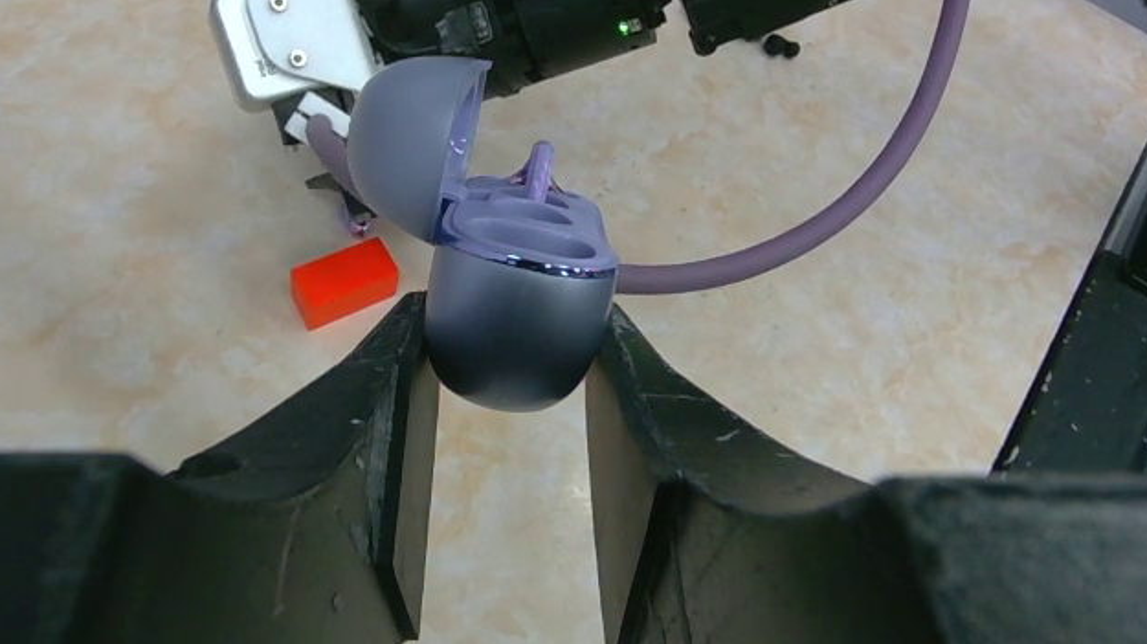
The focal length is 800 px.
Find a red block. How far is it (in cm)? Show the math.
Pixel: (347, 281)
Edge pixels: (296, 302), (393, 262)
Span in pixels = √((393 - 296)² + (302 - 262)²) = 105 px
Actual span ≈ 5.2 cm
Distance = focal length × actual span / span in pixels = 800 × 5.2 / 105 = 39.6 cm
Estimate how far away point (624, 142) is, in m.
0.528
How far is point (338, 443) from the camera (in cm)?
8.1
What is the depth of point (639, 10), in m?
0.313
